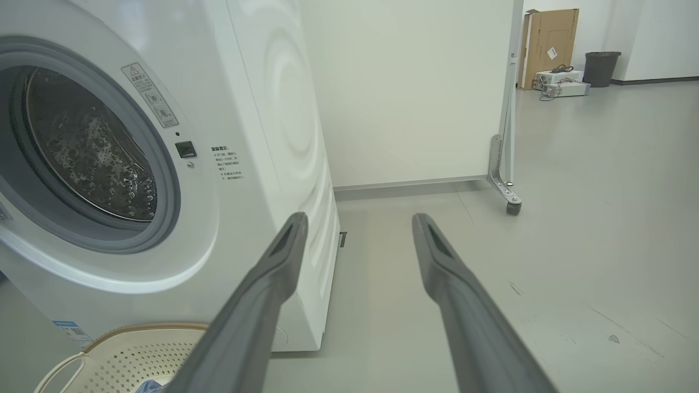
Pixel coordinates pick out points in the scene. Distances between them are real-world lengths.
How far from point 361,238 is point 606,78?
331.1 centimetres

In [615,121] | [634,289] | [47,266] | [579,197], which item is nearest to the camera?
[47,266]

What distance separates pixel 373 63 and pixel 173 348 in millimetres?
942

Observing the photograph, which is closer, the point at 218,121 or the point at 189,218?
the point at 218,121

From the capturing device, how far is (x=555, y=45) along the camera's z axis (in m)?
2.70

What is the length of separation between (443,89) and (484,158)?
0.30 m

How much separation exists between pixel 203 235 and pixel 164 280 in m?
0.15

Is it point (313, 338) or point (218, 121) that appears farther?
point (313, 338)

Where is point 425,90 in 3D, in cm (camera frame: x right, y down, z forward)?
(26.2, -43.0, 89.4)

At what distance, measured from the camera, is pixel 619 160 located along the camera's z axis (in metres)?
1.11

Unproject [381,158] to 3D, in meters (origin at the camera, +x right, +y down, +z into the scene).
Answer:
(0.131, -0.236, 1.034)

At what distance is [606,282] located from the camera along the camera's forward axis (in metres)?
0.61

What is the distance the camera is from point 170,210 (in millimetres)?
406

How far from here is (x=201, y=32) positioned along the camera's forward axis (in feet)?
0.90

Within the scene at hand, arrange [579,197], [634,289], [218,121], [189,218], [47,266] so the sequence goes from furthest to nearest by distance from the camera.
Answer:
[579,197] > [634,289] > [47,266] > [189,218] > [218,121]

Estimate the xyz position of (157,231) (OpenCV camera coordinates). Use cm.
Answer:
(-30.3, 1.8, 42.9)

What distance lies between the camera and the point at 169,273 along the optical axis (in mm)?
478

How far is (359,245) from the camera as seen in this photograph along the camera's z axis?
36.66 inches

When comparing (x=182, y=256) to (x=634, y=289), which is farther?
(x=634, y=289)

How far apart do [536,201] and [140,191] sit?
115.9 cm

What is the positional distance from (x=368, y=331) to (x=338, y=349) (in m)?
0.08

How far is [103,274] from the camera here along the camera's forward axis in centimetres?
49.3

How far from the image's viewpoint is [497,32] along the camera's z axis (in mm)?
787
